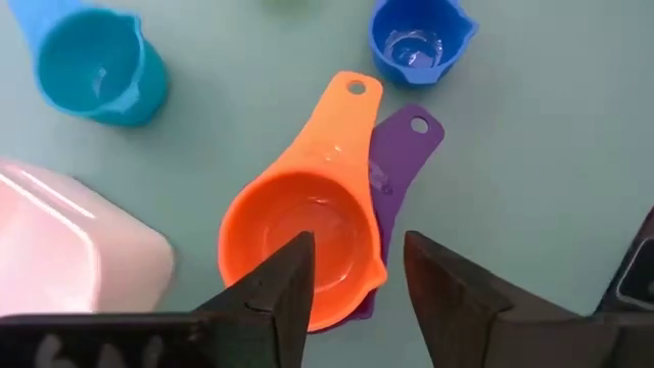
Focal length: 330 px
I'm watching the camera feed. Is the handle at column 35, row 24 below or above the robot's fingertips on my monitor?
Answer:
Above
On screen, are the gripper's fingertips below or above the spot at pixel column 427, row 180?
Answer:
Below
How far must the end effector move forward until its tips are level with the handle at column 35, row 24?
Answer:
About 13.6 cm
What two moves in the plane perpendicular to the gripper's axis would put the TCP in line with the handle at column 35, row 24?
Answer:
Left by 19.9 cm; up by 8.2 cm
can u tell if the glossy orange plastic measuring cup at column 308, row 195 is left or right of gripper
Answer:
Left
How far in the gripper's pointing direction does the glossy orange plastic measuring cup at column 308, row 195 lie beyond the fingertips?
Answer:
About 5.7 cm
